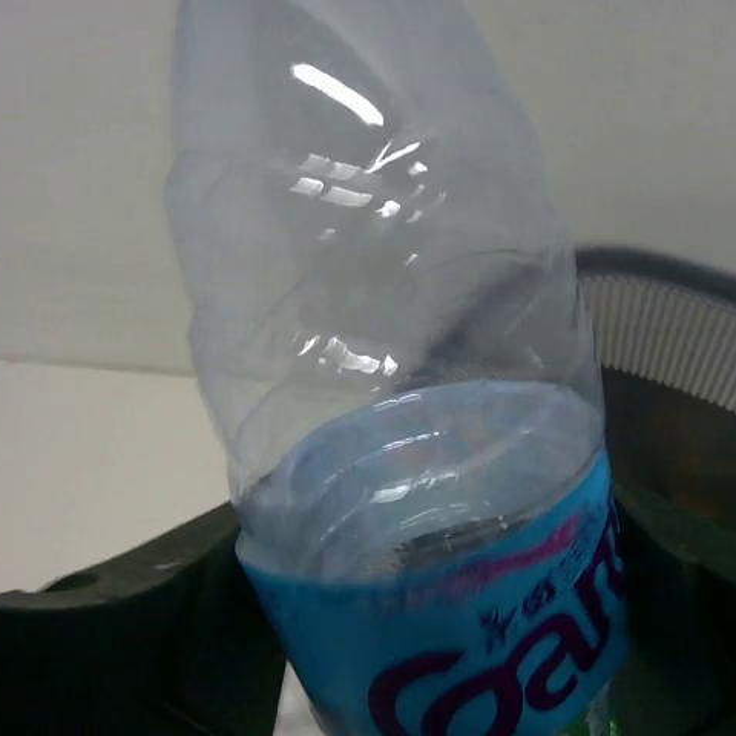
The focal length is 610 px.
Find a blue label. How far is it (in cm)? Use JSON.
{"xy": [496, 643], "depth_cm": 8.3}
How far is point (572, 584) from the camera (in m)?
0.088
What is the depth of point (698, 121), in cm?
32.1
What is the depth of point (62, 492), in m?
0.634
